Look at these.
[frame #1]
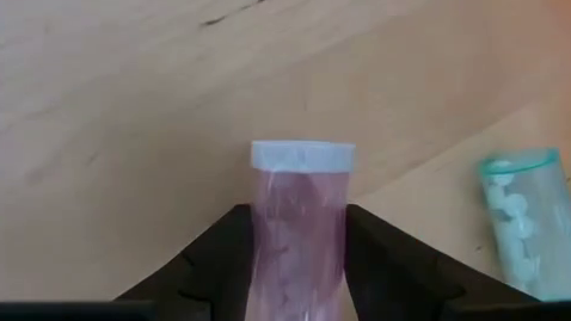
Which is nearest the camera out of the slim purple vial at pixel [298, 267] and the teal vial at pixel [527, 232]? The slim purple vial
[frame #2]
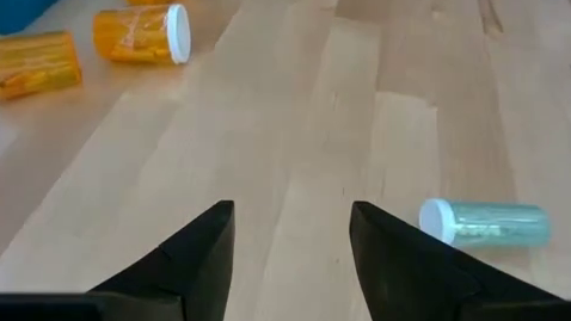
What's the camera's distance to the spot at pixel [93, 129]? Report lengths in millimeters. 269 mm
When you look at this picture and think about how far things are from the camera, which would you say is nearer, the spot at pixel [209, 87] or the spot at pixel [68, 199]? The spot at pixel [68, 199]
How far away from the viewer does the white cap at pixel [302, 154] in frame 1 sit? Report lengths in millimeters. 98 mm
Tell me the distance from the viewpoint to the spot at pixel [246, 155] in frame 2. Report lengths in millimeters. 265 mm
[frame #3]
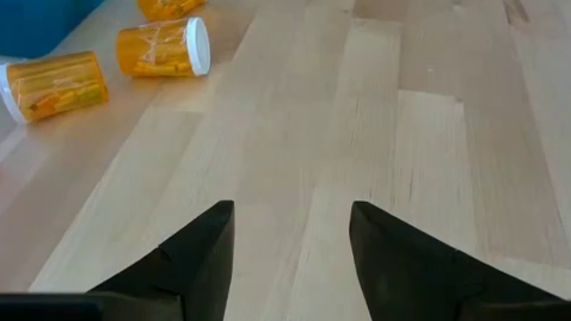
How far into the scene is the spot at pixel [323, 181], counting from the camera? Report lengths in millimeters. 257 mm
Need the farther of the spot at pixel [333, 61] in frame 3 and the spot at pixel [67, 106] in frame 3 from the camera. The spot at pixel [333, 61] in frame 3
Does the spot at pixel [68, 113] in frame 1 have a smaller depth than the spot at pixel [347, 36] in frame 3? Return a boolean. True
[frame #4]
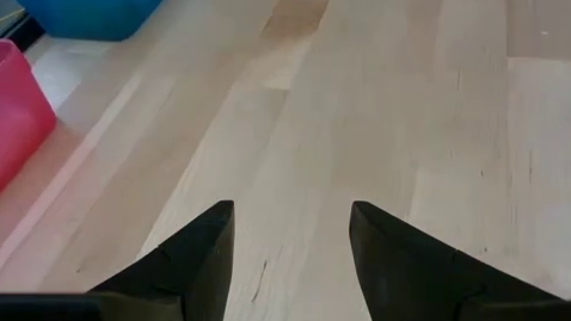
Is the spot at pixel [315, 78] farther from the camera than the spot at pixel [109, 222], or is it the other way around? The spot at pixel [315, 78]
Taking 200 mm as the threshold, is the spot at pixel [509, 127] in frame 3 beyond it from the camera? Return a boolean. True
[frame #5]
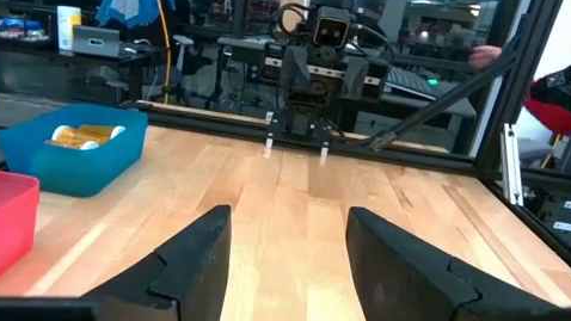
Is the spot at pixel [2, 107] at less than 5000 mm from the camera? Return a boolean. True
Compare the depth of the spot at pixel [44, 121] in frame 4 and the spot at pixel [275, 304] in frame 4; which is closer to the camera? The spot at pixel [275, 304] in frame 4
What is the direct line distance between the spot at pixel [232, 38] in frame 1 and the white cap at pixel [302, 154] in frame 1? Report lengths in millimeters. 38 mm
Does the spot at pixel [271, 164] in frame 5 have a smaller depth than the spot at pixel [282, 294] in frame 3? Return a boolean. False
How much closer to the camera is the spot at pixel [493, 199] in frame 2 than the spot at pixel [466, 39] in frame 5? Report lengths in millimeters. 2766 mm
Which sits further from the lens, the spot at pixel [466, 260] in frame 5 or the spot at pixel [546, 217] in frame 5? The spot at pixel [546, 217] in frame 5
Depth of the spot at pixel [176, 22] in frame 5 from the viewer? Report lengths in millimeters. 2870 mm
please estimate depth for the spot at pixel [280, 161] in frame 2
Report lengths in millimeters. 265 mm
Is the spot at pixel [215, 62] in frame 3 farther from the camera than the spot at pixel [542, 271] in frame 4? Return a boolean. True
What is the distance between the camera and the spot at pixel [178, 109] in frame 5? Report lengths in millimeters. 885 mm
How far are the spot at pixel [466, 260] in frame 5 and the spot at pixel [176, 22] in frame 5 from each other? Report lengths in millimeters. 2854 mm
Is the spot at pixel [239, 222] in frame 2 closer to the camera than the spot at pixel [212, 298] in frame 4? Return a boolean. False
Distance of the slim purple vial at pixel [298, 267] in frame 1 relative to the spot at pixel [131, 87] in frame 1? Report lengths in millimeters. 63 mm
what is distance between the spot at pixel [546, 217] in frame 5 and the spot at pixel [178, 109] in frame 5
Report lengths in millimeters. 784 mm
